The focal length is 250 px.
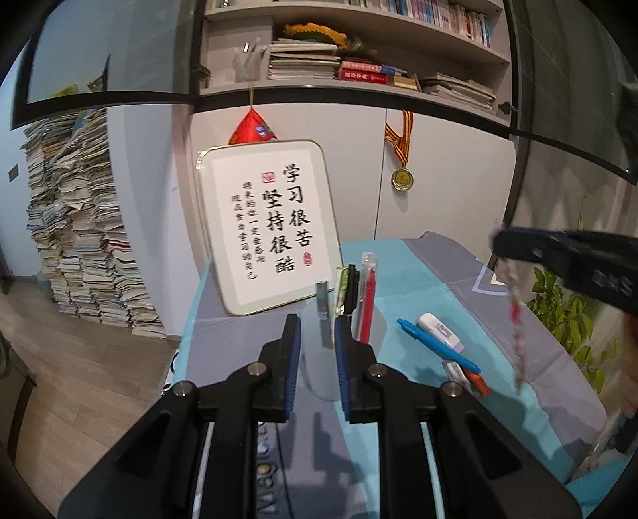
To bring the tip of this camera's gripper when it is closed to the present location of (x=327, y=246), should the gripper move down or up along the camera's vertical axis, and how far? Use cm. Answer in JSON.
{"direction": "up", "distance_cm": 5.7}

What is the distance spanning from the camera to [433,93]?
0.622m

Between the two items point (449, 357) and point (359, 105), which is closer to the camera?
point (449, 357)

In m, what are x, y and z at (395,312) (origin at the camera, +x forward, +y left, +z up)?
(0.347, -0.112, -0.077)

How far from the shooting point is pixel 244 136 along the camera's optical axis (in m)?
0.471

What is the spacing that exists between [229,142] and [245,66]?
244 mm

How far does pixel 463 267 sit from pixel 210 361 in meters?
0.492

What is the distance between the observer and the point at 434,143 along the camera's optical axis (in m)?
0.592

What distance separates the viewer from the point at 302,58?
19.47 inches

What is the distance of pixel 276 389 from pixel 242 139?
0.528 m

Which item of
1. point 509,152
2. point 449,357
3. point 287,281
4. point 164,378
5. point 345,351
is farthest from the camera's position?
point 164,378

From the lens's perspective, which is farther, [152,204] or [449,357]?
[152,204]

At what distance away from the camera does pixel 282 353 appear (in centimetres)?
8.4

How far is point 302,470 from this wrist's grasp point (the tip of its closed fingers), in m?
0.158

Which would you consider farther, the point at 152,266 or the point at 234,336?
the point at 152,266

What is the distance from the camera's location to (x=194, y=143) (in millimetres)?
533

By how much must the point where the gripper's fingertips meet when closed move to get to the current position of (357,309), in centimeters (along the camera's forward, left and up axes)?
(9.8, -3.6, -1.1)

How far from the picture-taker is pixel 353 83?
510mm

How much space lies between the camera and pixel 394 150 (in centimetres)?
58.6

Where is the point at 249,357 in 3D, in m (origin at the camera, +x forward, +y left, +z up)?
(0.272, 0.086, -0.118)

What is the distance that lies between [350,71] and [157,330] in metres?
1.177

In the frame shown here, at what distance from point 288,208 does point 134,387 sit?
0.913 meters

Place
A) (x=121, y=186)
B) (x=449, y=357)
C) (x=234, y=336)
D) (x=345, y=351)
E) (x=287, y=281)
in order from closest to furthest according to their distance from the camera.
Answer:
(x=345, y=351), (x=449, y=357), (x=234, y=336), (x=287, y=281), (x=121, y=186)

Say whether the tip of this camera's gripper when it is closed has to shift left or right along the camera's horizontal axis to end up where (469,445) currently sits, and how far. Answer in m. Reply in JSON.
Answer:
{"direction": "right", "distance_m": 0.037}

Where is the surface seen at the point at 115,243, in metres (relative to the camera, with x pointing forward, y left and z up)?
(0.679, 0.775, 0.066)

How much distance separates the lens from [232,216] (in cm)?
31.5

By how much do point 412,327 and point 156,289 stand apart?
0.779 meters
